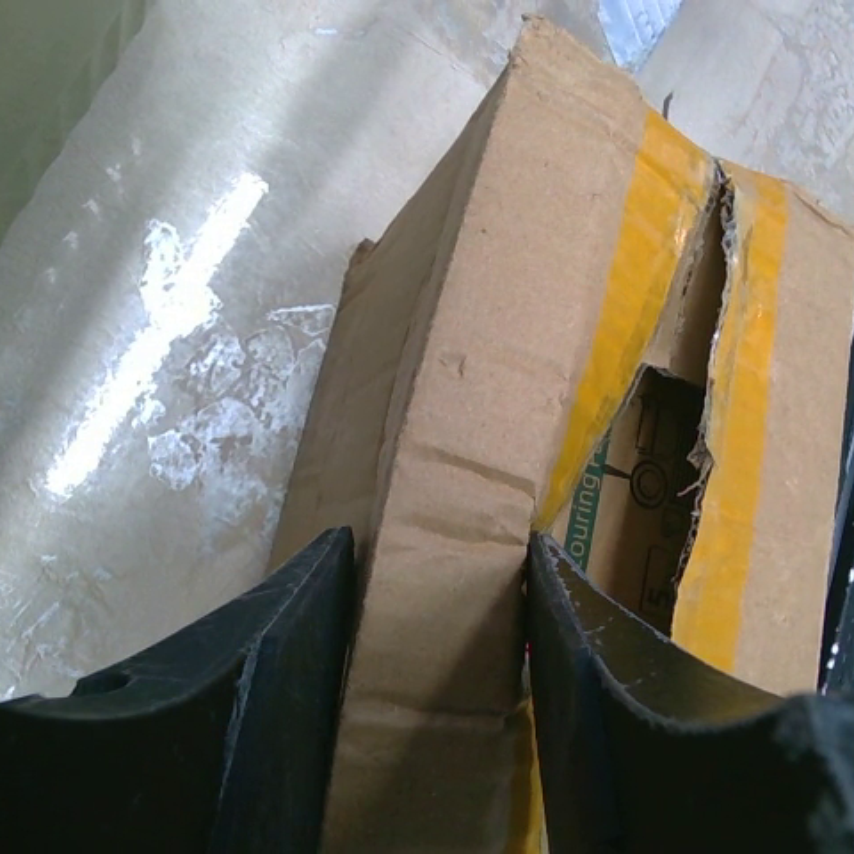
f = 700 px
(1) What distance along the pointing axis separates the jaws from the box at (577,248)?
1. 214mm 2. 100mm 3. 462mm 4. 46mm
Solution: 4. 46mm
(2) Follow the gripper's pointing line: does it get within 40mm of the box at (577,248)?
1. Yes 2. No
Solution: 2. No
